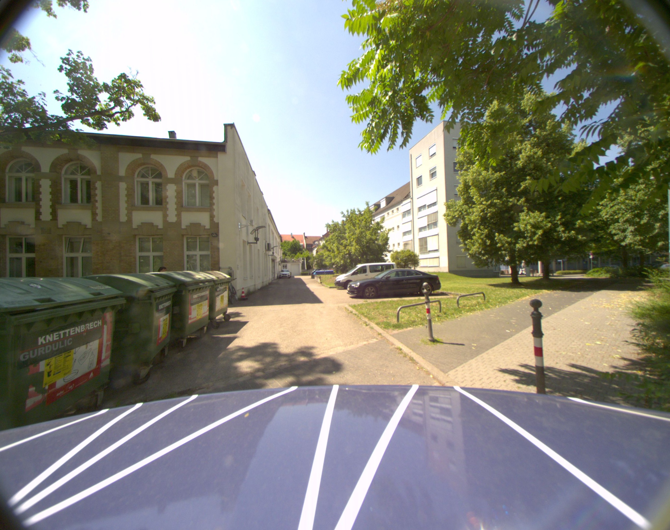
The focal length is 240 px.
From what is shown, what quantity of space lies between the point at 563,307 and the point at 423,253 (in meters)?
27.7

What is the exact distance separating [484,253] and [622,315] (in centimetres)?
1276

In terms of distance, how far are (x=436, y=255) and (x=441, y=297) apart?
74.9 feet

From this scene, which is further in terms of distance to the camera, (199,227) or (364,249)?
(364,249)

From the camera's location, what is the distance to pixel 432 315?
22.6ft

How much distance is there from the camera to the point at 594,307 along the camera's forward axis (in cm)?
803

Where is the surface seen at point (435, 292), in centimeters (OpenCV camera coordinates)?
(473, 118, 1119)

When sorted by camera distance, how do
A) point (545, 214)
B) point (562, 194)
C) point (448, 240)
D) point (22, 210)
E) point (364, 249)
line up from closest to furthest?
point (562, 194), point (22, 210), point (545, 214), point (364, 249), point (448, 240)

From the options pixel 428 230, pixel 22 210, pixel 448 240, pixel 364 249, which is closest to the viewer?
pixel 22 210

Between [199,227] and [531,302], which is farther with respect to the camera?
[199,227]

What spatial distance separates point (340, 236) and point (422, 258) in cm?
1467

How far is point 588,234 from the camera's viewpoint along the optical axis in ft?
39.9

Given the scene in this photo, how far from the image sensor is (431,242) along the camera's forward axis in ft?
108

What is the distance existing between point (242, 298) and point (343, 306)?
17.2ft

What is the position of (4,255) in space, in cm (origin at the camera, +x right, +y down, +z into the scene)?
(-1455, -52, 1030)

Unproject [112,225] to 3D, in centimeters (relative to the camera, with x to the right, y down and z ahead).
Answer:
(-1027, -194, 1078)

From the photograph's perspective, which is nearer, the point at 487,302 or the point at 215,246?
the point at 487,302

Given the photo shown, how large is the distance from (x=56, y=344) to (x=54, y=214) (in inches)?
531

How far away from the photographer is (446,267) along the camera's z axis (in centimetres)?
3039

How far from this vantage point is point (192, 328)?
15.3ft

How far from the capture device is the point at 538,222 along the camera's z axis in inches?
486

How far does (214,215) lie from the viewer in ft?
38.3

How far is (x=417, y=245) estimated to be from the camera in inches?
1417
